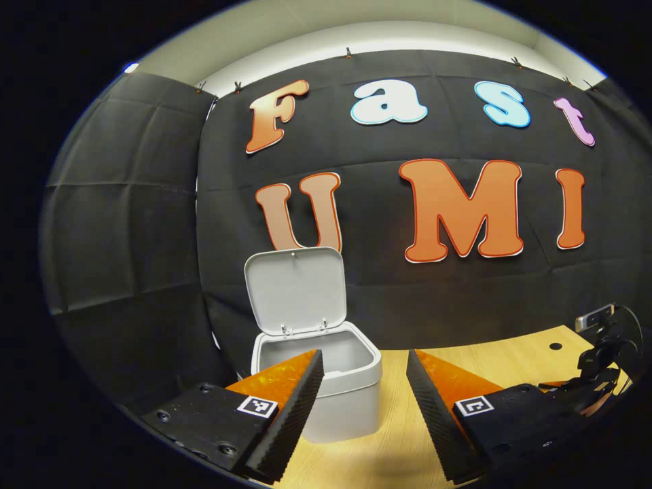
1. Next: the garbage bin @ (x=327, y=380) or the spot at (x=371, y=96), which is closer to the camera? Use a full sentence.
Looking at the garbage bin @ (x=327, y=380) and the spot at (x=371, y=96), the camera sits closer to the garbage bin @ (x=327, y=380).
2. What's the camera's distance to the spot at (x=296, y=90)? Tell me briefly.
The spot at (x=296, y=90) sits 70.1 cm from the camera.
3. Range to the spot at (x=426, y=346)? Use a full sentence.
The camera is separated from the spot at (x=426, y=346) by 63.0 cm.
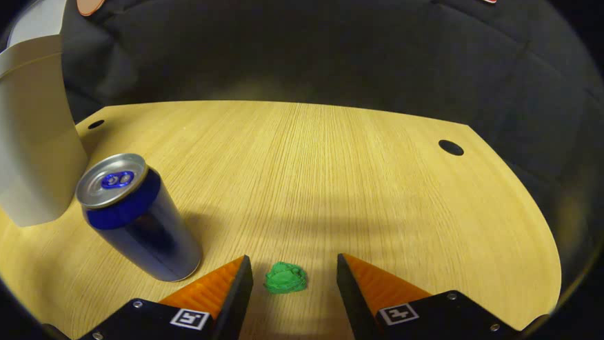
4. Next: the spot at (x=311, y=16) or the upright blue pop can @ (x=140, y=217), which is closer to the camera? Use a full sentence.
Looking at the spot at (x=311, y=16) and the upright blue pop can @ (x=140, y=217), the camera sits closer to the upright blue pop can @ (x=140, y=217).
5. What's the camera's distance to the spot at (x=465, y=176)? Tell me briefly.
The spot at (x=465, y=176) sits 28.2 cm from the camera.
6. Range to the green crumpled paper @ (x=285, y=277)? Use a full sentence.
The camera is separated from the green crumpled paper @ (x=285, y=277) by 14.1 cm.
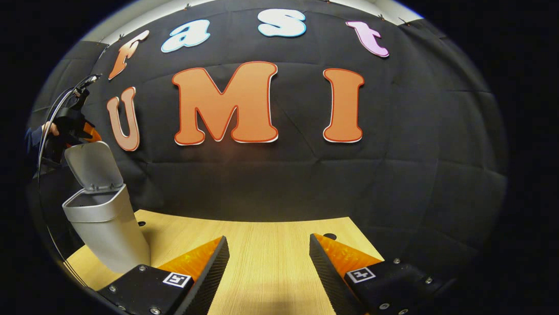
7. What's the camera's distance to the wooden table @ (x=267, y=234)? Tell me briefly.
The wooden table @ (x=267, y=234) sits 55.4 cm from the camera.
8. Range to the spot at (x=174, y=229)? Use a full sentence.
The camera is separated from the spot at (x=174, y=229) by 50.4 cm.
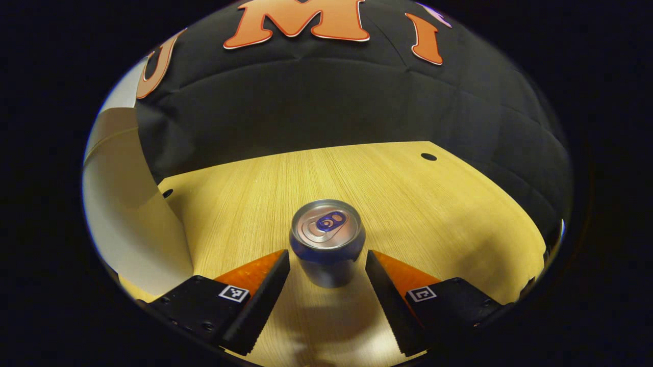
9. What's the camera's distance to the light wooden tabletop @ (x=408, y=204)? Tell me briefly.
The light wooden tabletop @ (x=408, y=204) sits 26.4 cm from the camera.
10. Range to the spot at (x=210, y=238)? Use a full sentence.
The camera is separated from the spot at (x=210, y=238) by 21.3 cm.
